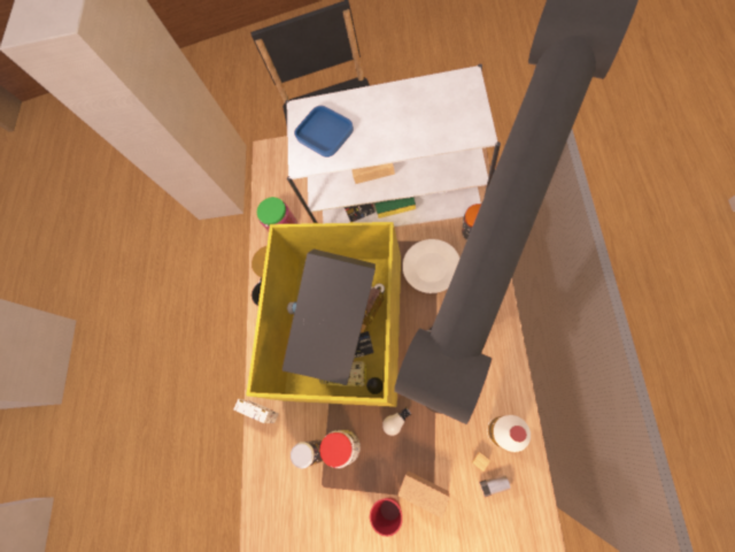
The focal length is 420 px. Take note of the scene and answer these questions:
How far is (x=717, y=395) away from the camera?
176.0 centimetres

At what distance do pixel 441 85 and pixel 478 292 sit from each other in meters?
0.704

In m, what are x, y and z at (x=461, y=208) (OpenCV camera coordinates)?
(0.266, -0.191, 1.182)

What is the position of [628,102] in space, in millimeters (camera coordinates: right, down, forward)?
(1429, -946, 2278)

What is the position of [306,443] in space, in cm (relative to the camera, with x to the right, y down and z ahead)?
(-13.5, 36.8, 91.6)

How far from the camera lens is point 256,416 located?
1009 mm

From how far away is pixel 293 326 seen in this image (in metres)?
0.857

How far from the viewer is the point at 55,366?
86.66 inches

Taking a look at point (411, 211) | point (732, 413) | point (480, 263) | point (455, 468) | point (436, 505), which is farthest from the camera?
point (732, 413)

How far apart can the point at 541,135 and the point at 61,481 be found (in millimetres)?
2648

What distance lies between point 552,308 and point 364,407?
66.2 centimetres

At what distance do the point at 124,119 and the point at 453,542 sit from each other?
1.834m

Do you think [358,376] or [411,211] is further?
[411,211]

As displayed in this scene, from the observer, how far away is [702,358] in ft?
5.951

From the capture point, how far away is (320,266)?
83.7cm

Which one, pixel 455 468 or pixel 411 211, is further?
pixel 411 211

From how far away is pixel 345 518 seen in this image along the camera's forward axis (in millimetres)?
974

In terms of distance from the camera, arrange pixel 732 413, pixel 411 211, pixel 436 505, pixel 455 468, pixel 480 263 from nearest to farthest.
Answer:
pixel 480 263 < pixel 436 505 < pixel 455 468 < pixel 411 211 < pixel 732 413

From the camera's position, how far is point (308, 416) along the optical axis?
1063 mm

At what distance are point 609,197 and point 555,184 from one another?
123.1 centimetres

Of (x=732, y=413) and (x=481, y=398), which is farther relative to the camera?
(x=732, y=413)

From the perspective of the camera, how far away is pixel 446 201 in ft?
3.924

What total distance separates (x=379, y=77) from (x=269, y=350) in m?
2.174
